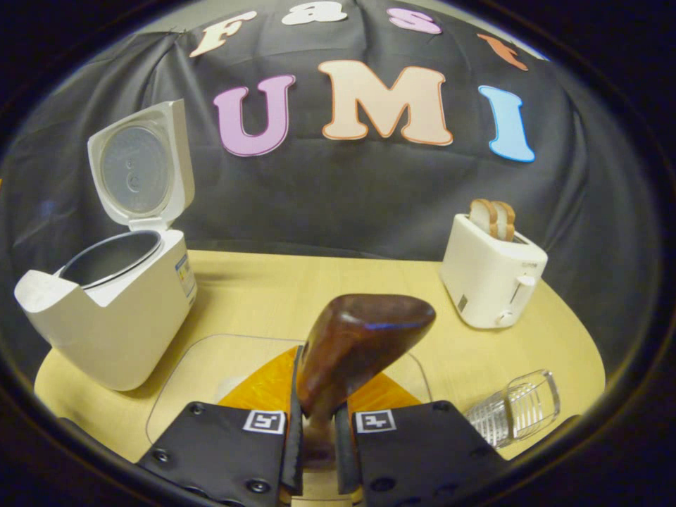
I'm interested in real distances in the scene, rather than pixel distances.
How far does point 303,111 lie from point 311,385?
2.221ft

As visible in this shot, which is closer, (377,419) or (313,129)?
(377,419)

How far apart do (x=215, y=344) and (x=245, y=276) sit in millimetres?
220

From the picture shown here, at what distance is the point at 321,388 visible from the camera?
0.220 ft

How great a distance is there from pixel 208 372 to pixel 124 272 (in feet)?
0.62

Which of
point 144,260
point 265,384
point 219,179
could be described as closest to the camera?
point 265,384

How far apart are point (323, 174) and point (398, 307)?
60.6 cm

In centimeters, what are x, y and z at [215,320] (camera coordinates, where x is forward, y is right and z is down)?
(34.1, -21.3, 13.2)

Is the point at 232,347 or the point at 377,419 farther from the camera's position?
the point at 232,347

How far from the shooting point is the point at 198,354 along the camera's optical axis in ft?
0.86

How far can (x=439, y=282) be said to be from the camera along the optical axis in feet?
1.58

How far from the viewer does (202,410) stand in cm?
5.5

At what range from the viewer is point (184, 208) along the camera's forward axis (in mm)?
285

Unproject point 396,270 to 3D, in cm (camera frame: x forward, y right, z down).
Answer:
(52.9, 13.9, 4.6)

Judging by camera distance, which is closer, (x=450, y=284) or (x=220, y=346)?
(x=220, y=346)

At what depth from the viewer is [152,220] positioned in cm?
28.4

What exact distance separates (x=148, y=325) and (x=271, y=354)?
0.18 m

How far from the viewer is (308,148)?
57.0 cm

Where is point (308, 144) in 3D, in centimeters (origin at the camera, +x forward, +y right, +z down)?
(56.4, -7.7, -34.4)

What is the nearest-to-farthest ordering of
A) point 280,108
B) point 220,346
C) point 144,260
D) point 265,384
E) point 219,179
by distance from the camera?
point 265,384
point 144,260
point 220,346
point 280,108
point 219,179

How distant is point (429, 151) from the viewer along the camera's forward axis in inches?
21.45

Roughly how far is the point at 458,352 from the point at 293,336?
26.4 centimetres

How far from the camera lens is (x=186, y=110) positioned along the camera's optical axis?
499 mm
